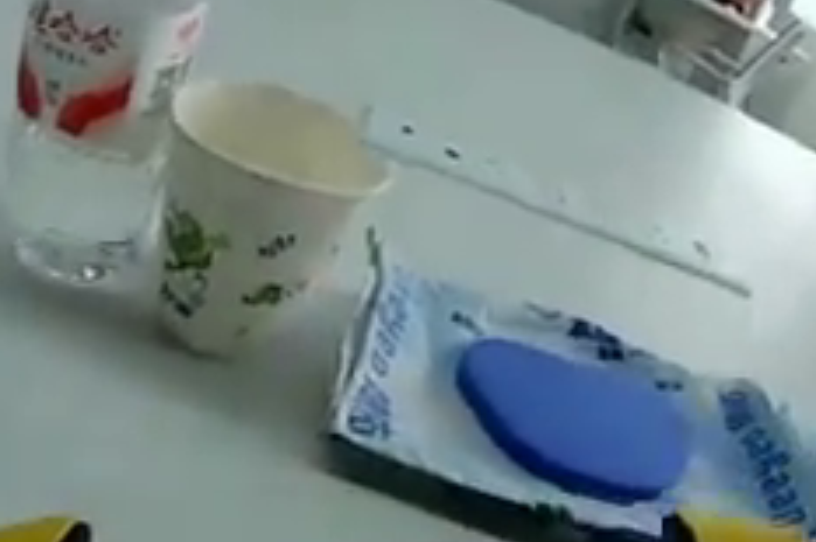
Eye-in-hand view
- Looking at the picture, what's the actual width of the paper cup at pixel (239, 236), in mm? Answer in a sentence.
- The paper cup at pixel (239, 236) has a width of 58 mm.
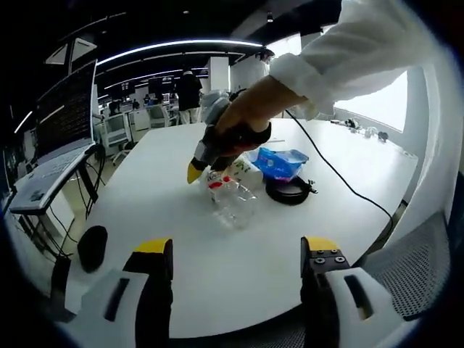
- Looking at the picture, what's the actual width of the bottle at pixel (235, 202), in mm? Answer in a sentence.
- The bottle at pixel (235, 202) has a width of 96 mm.
